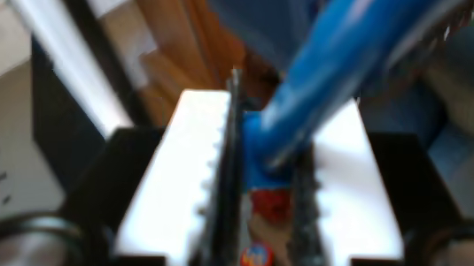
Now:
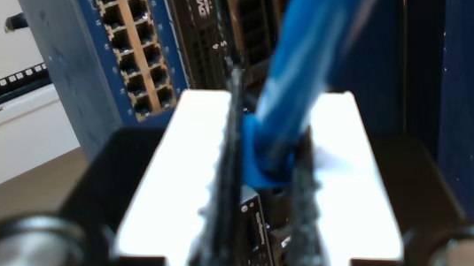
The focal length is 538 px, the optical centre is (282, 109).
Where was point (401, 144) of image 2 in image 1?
on the gripper
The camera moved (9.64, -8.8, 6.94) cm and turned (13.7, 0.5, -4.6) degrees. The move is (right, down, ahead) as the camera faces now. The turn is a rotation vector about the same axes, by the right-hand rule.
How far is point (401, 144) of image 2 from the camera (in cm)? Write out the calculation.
Match in image 1: it moves with the camera, so can't triangulate
Depth ≈ 9.4 cm
